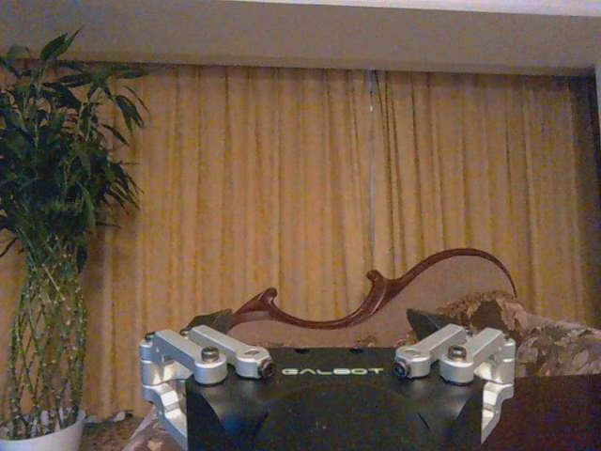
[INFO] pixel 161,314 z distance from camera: 236.4 centimeters
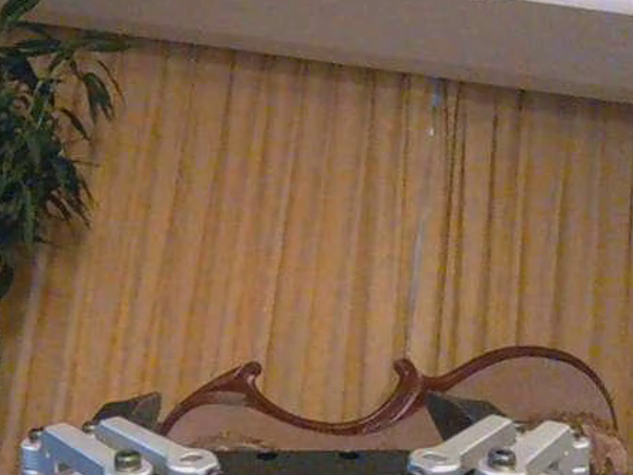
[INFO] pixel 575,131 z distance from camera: 291.1 centimeters
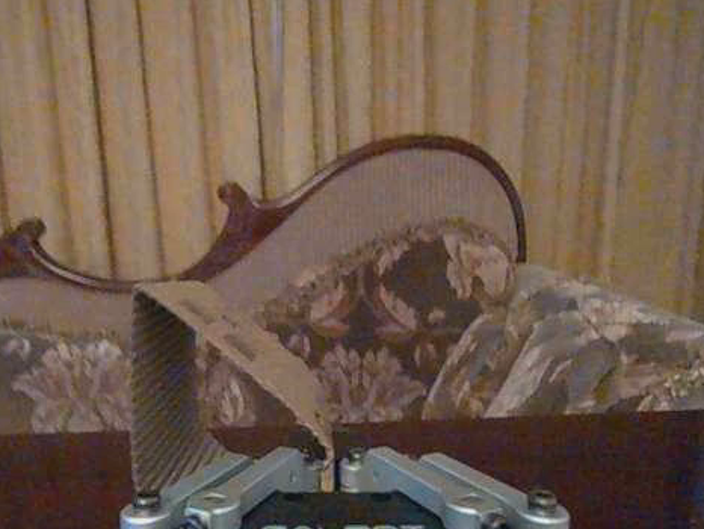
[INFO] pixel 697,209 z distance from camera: 232.3 centimeters
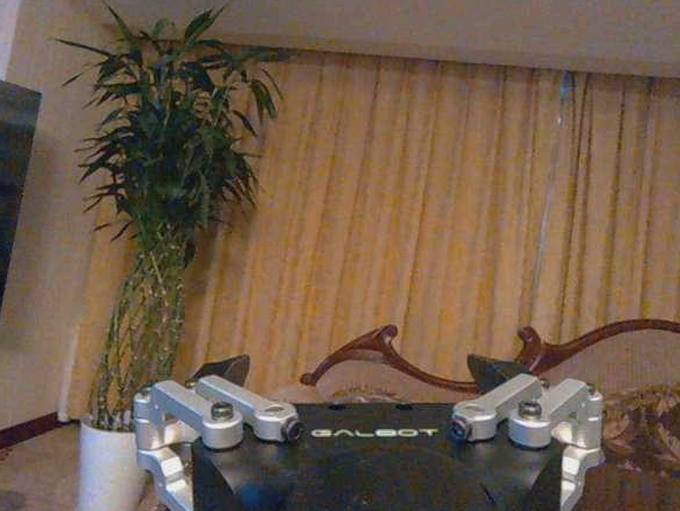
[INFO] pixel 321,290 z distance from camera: 251.9 centimeters
